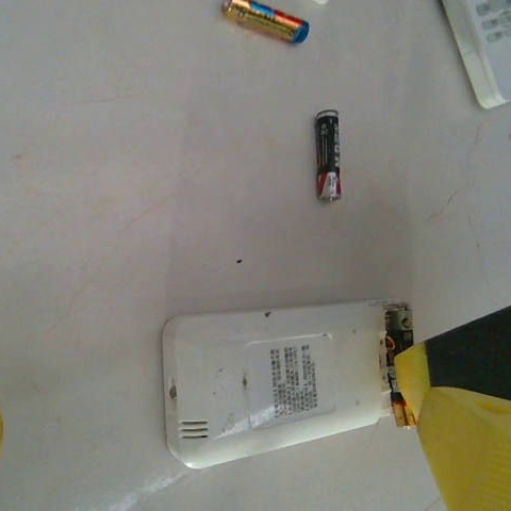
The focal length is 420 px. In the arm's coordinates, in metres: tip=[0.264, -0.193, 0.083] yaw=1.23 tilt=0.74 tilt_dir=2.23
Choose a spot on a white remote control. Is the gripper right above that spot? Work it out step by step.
White remote control: pixel (489, 27)
Where the gripper would land: (127, 375)
Gap right in the picture ≈ 0.208 m
Gap up in the picture ≈ 0.188 m
Picture right, in the arm's axes = (cos(yaw), sin(yaw)) = (cos(1.23), sin(1.23)) = (0.334, 0.942)
Picture up, in the arm's axes = (-sin(yaw), cos(yaw)) = (-0.942, 0.334)
Move = gap right * picture right + gap up * picture up = 0.208 * (0.334, 0.942) + 0.188 * (-0.942, 0.334) = (-0.108, 0.259) m
Target = tip + move = (0.264, -0.193) + (-0.108, 0.259) = (0.156, 0.066) m
Length of the move = sqrt((-0.108)^2 + 0.259^2) = 0.281 m
Lined up (within 0.02 m)? 0.281 >= 0.02, so no
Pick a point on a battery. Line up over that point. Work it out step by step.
Battery: pixel (327, 138)
Where the gripper would land: (127, 375)
Gap right in the picture ≈ 0.092 m
Gap up in the picture ≈ 0.104 m
Picture right, in the arm's axes = (cos(yaw), sin(yaw)) = (cos(1.23), sin(1.23)) = (0.334, 0.942)
Picture up, in the arm's axes = (-sin(yaw), cos(yaw)) = (-0.942, 0.334)
Move = gap right * picture right + gap up * picture up = 0.092 * (0.334, 0.942) + 0.104 * (-0.942, 0.334) = (-0.067, 0.121) m
Target = tip + move = (0.264, -0.193) + (-0.067, 0.121) = (0.197, -0.072) m
Length of the move = sqrt((-0.067)^2 + 0.121^2) = 0.138 m
Lined up to begin with (within 0.02 m)? 0.138 >= 0.02, so no
